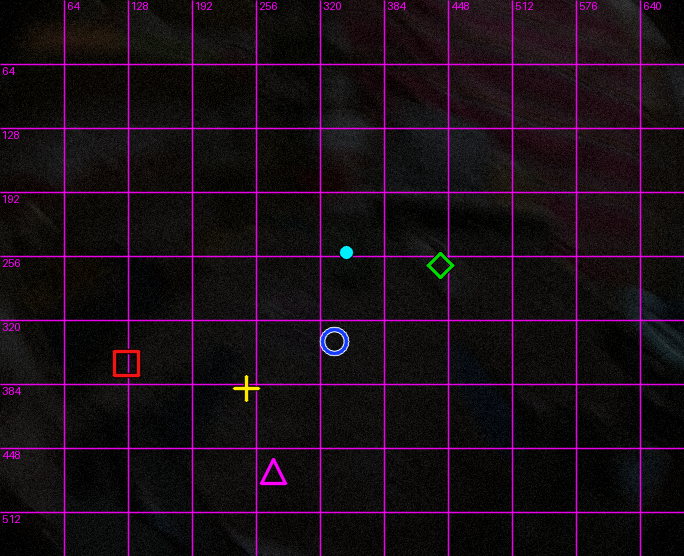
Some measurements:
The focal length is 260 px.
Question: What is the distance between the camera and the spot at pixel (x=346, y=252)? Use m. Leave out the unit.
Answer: 0.354

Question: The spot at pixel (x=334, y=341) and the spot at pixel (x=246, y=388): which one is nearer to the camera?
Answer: spot at pixel (x=246, y=388)

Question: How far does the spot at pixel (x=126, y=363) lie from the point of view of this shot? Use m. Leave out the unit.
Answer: 0.218

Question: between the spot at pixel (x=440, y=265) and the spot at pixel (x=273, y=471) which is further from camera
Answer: spot at pixel (x=440, y=265)

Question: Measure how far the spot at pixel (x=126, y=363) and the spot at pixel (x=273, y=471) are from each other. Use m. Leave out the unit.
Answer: 0.221

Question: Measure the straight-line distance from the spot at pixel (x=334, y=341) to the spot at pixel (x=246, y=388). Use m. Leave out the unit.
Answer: 0.106

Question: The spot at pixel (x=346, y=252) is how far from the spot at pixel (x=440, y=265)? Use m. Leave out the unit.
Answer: 0.133

